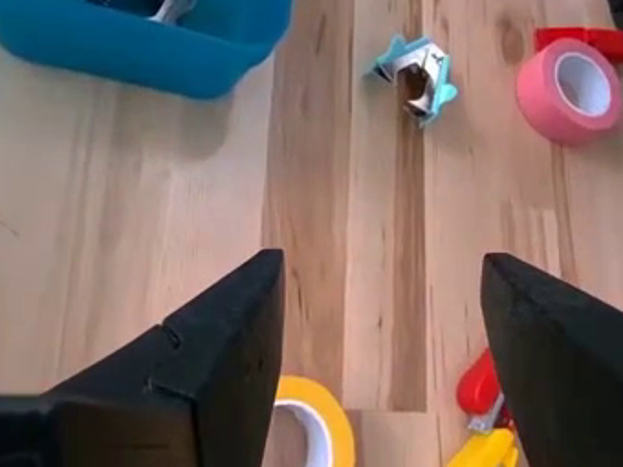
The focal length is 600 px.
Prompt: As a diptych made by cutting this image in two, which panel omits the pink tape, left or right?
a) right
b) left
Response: b)

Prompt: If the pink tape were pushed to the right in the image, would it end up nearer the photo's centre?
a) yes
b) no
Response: b)

